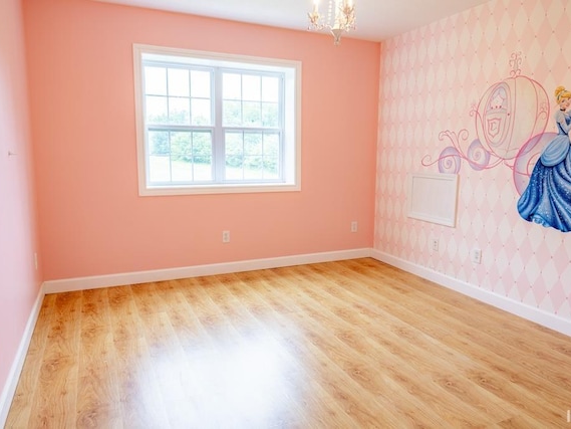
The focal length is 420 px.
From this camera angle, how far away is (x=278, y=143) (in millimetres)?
4647

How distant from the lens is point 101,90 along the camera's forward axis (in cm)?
369

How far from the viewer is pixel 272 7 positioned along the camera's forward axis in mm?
3620

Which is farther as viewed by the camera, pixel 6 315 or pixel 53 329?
pixel 53 329

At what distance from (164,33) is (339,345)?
10.2 ft

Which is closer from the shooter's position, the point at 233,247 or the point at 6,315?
the point at 6,315

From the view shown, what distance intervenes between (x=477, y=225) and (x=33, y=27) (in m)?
4.04

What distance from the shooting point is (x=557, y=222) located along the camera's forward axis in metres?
2.94

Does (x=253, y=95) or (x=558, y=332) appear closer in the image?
(x=558, y=332)

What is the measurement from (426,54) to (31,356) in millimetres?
4107

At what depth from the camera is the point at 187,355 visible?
2634 mm

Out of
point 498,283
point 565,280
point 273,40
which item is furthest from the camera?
point 273,40

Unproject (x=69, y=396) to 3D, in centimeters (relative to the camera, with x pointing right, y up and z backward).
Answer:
(-112, -94, -220)

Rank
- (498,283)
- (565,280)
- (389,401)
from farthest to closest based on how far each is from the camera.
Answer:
1. (498,283)
2. (565,280)
3. (389,401)

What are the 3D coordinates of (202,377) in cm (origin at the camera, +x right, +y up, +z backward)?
(-47, -92, -238)

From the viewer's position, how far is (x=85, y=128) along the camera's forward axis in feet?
12.1

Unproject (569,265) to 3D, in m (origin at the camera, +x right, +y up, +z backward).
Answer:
(1.98, -0.36, -2.88)

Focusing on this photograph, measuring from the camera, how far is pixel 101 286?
12.7ft

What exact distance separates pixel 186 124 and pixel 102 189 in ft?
3.34

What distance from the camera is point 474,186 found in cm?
362

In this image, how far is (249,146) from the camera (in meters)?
4.50

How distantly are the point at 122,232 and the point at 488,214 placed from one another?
3.25m

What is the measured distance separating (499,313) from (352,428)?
196 cm
